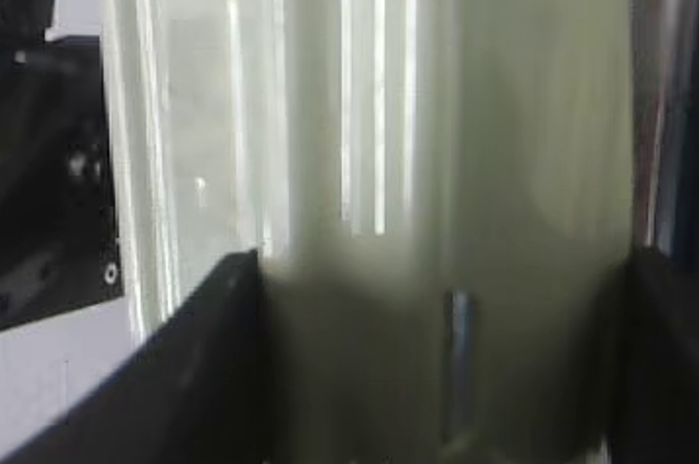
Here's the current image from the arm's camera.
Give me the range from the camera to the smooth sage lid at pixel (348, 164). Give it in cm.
9.7
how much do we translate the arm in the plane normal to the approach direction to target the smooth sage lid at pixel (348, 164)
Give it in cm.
left by 0.9 and up by 2.8
